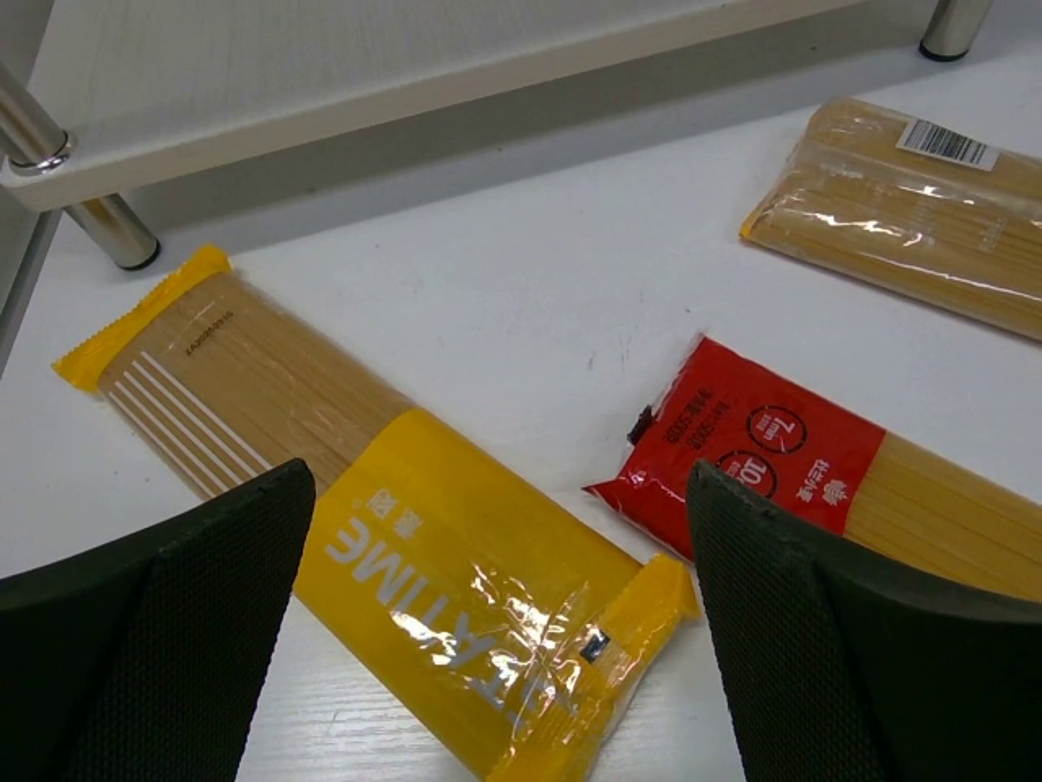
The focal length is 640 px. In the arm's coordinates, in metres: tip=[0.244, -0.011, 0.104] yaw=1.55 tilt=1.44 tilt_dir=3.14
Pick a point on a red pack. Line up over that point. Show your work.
Red pack: at (779, 439)
Spot straight below the gripper: (529, 568)
Offset right in the image ≈ 0.088 m
Offset up in the image ≈ 0.042 m
Image right, in the arm's axes = (cos(yaw), sin(yaw)) = (cos(1.55), sin(1.55)) = (0.021, 1.000)
Image up, in the arm's axes = (-sin(yaw), cos(yaw)) = (-1.000, 0.021)
Move = offset right · image right + offset up · image up = 0.088 · (0.021, 1.000) + 0.042 · (-1.000, 0.021) = (-0.040, 0.089) m
Target = tip + move = (0.244, -0.011) + (-0.040, 0.089) = (0.204, 0.078) m
Length of the move = √((-0.040)² + 0.089²) = 0.098 m
Lined up before the move (within 0.02 m)? 0.098 ≥ 0.02, so no
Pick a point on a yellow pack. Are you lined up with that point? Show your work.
Yellow pack: at (515, 631)
Spot straight below the gripper: (529, 568)
Offset right in the image ≈ -0.005 m
Offset up in the image ≈ -0.020 m
Image right, in the arm's axes = (cos(yaw), sin(yaw)) = (cos(1.55), sin(1.55)) = (0.021, 1.000)
Image up, in the arm's axes = (-sin(yaw), cos(yaw)) = (-1.000, 0.021)
Move = offset right · image right + offset up · image up = -0.005 · (0.021, 1.000) + (-0.020) · (-1.000, 0.021) = (0.020, -0.005) m
Target = tip + move = (0.244, -0.011) + (0.020, -0.005) = (0.264, -0.016) m
Length of the move = √(0.020² + (-0.005)²) = 0.021 m
Lined up (within 0.02 m)? 0.021 ≥ 0.02, so no
